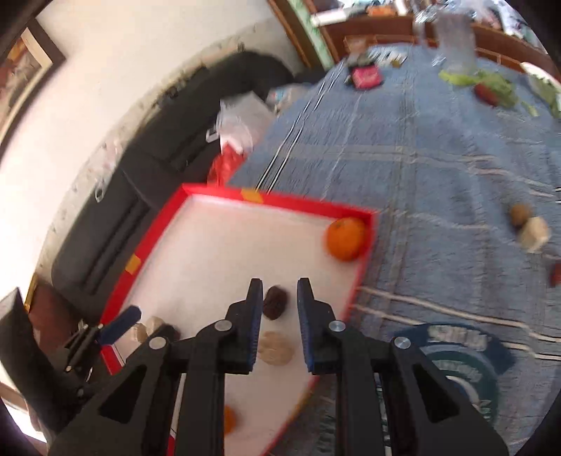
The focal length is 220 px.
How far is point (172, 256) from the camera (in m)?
0.25
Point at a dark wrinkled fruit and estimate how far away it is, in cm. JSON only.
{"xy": [275, 301], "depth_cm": 15.3}
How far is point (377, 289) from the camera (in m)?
0.14
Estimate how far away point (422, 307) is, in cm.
11.8
